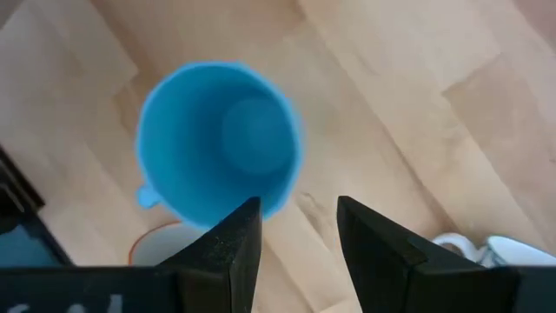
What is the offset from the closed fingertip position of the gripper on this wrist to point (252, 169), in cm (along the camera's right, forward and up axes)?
(-3.1, 12.7, 0.8)

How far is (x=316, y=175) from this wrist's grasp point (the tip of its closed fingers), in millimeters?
127

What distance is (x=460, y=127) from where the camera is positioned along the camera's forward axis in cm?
20.8

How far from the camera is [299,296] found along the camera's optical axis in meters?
0.254

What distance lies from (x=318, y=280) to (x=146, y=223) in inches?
6.78

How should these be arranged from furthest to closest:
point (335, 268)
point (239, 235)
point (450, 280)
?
point (335, 268)
point (239, 235)
point (450, 280)

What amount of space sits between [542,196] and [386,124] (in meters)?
0.125

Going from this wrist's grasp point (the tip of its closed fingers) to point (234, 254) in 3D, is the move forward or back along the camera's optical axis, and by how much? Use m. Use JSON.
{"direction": "back", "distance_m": 0.047}

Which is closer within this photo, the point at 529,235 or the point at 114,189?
the point at 529,235

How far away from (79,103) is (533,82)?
0.378 metres

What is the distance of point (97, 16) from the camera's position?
249 mm

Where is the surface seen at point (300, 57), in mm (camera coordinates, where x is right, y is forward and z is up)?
(19, 222, 79)

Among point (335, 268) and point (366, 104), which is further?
point (335, 268)

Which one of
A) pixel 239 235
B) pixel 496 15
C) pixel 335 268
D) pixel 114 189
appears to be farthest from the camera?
pixel 114 189

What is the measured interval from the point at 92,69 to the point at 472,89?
1.054 feet

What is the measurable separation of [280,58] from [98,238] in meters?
0.255

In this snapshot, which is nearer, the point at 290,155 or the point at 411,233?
the point at 411,233

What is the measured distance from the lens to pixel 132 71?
0.823 ft

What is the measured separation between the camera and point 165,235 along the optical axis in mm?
253

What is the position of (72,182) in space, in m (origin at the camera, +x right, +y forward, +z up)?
(-0.208, 0.282, -0.025)

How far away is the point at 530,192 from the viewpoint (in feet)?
0.678

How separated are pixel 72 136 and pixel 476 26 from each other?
1.180 ft

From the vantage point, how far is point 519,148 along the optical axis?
0.667 feet

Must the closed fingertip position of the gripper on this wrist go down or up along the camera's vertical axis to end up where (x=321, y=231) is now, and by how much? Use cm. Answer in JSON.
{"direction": "down", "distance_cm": 4.6}

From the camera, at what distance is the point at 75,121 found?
0.270 metres

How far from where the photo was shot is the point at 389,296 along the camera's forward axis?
0.067 metres

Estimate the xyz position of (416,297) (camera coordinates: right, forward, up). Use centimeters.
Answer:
(2.9, 5.7, -2.9)
